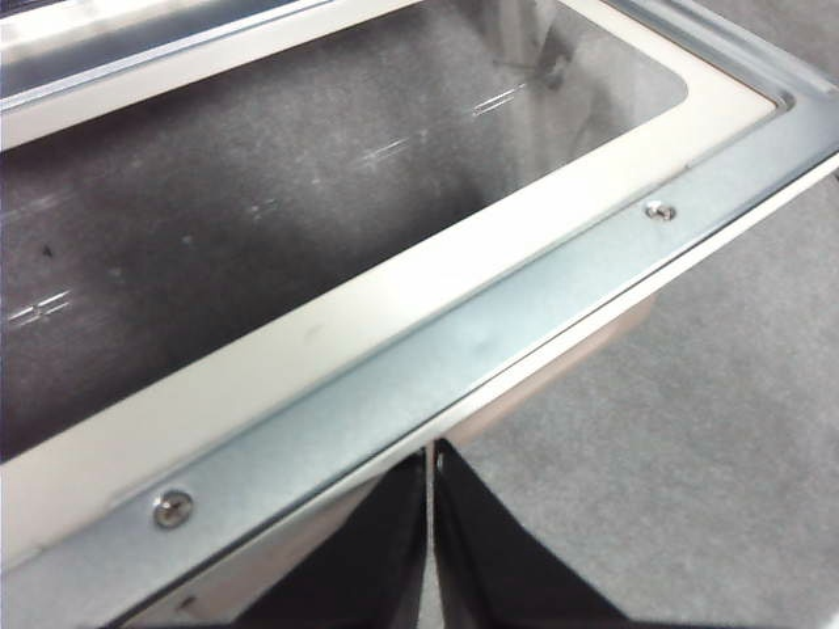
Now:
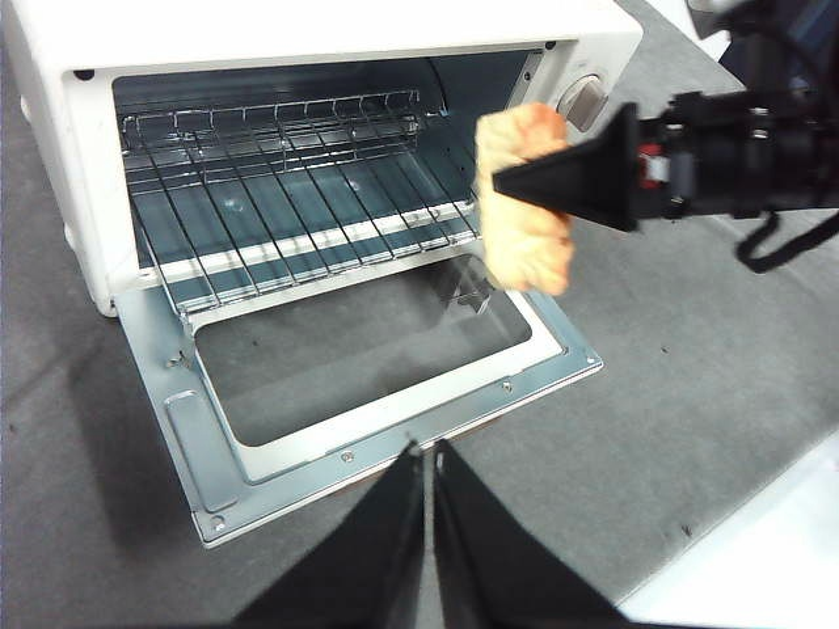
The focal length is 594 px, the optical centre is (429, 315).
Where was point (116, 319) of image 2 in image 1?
out of view
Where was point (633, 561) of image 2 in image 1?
[810, 600]
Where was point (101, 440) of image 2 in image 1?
out of view
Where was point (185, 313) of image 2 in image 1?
out of view
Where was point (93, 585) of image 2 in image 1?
out of view
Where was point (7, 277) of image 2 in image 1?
out of view
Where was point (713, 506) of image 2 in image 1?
out of view
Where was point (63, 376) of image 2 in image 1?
out of view
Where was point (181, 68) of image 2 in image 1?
out of view
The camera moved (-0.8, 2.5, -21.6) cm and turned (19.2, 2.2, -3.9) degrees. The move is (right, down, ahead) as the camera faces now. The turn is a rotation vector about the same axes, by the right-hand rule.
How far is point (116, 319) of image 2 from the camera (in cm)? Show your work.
In image 1: out of view, so can't triangulate
Depth by eye ≈ 39.2 cm
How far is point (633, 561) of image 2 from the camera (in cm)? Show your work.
In image 1: (810, 600)
Lens distortion: small
Corrected for the turn = (810, 600) rotated by (-19.2, -2.2, 3.9) degrees = (845, 927)
Disparity in y = 927 - 561 = 366 px
Pixels from centre = 927 - 315 = 612 px
Depth = (focal length · move down - pixels from centre · move ahead) / disparity = (594 · 2.5 - 612 · (-21.6)) / 366 = (1485 - (-13219.2)) / 366 = 14704.2 / 366 = 40.2 cm
